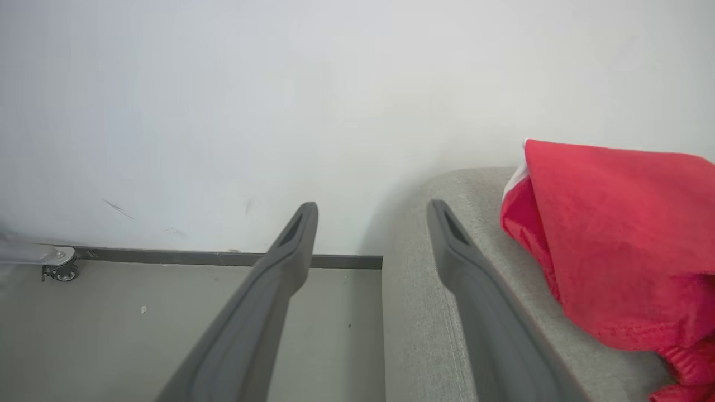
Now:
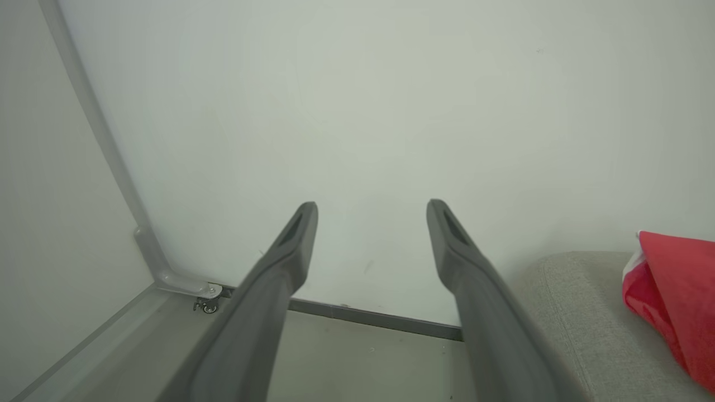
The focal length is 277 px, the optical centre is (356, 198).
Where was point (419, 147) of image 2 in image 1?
[272, 40]
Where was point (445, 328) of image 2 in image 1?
[346, 258]
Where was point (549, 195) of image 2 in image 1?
[438, 104]
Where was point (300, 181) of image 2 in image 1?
[122, 99]
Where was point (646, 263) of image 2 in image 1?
[528, 179]
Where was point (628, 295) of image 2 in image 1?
[506, 217]
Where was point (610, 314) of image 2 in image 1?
[486, 239]
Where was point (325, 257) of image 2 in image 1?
[192, 199]
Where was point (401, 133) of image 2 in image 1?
[244, 16]
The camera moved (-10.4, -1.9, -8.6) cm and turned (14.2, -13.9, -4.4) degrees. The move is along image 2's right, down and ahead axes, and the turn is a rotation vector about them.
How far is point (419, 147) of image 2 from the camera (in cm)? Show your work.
In image 1: (272, 40)
Lens distortion: small
Without the rotation = (272, 40) rotated by (-14.2, 13.9, 4.4) degrees = (355, 122)
Shift in x = 355 - 419 = -64 px
Pixels from centre = 355 - 356 = -1 px
Depth = (focal length × move right - pixels from centre × move ahead) / shift = (277 × (-10.4) - (-1) × (-8.6)) / (-64) = (-2880.8 - 8.6) / (-64) = -2889.4 / (-64) = 45.1 cm
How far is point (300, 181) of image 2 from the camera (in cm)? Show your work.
In image 1: (122, 99)
Lens distortion: too large to triangulate
Depth by eye ≈ 54.6 cm
